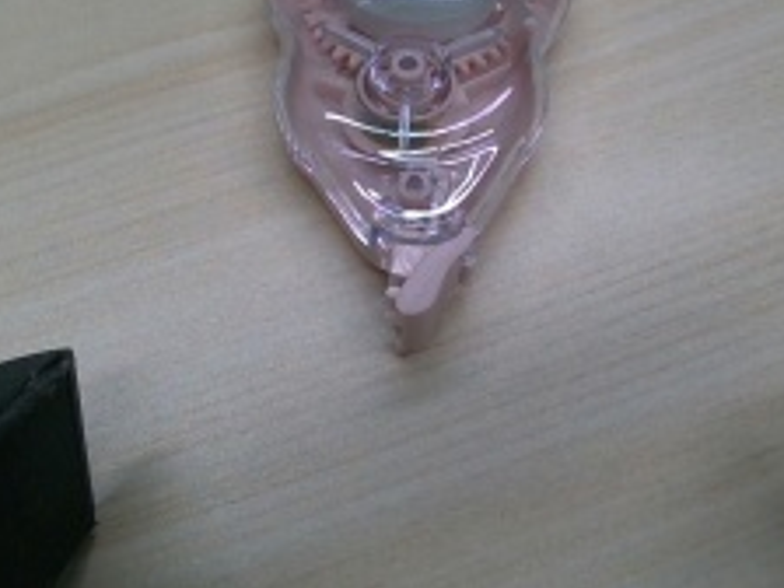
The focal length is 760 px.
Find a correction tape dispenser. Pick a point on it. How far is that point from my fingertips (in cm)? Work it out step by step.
Where the fingertips would meet: at (453, 393), depth ≈ 11.4 cm
Correction tape dispenser: at (418, 5), depth ≈ 12.0 cm
Forward = object depth − fingertip depth = 12.0 − 11.4 = 0.6 cm
Right of the fingertips ≈ -0.5 cm
Down from the fingertips ≈ -6.1 cm
Straight-line distance = √(forward² + right² + down²) = √(0.6² + (-0.5)² + (-6.1)²) = 6.1 cm
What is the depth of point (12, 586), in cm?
7.2
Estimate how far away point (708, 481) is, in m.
0.10
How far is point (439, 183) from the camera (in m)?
0.11
